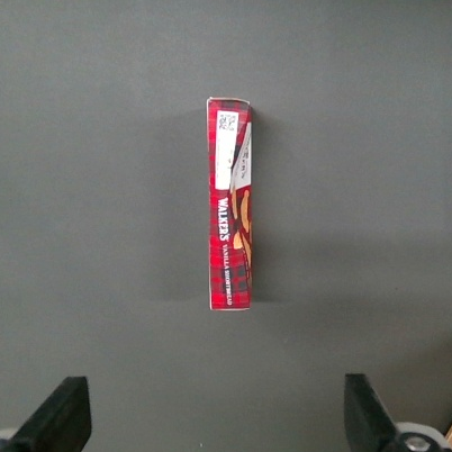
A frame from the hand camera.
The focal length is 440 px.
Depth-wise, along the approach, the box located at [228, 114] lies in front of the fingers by 27.1cm.
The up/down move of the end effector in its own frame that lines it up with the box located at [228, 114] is 12.6cm up.
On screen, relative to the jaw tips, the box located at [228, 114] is higher.
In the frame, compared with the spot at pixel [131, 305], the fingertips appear lower.
